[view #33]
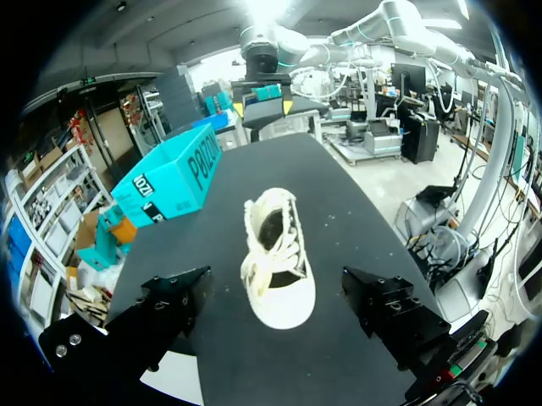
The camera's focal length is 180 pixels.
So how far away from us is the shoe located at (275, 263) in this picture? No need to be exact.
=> Approx. 21 centimetres
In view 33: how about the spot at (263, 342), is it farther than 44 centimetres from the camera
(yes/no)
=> No
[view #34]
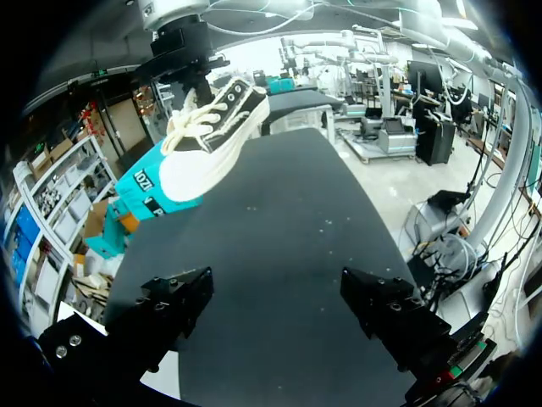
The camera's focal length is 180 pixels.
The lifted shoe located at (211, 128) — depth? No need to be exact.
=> Approx. 20 centimetres
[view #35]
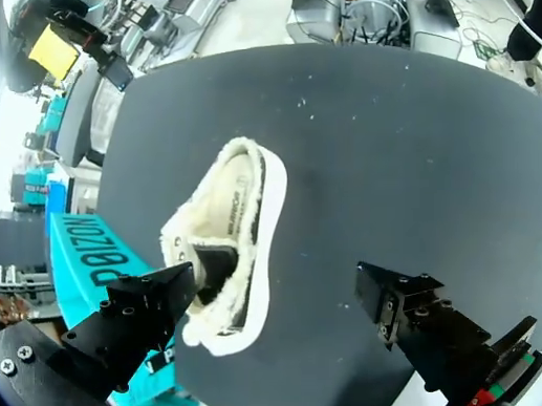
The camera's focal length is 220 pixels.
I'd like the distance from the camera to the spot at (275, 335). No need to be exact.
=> Approx. 25 centimetres
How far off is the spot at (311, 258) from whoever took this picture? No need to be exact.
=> Approx. 23 centimetres
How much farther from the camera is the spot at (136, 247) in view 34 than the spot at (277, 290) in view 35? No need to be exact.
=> 15 centimetres
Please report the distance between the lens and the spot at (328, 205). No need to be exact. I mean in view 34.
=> Approx. 36 centimetres
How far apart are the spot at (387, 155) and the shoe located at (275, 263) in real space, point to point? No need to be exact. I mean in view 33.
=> Approx. 214 centimetres
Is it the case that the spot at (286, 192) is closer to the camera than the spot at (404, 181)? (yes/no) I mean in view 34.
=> Yes
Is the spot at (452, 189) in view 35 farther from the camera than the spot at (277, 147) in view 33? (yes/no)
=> No
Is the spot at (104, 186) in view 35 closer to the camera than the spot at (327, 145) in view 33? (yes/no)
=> Yes
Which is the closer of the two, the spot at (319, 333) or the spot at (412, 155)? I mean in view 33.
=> The spot at (319, 333)
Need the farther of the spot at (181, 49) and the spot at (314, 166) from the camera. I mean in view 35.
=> The spot at (181, 49)
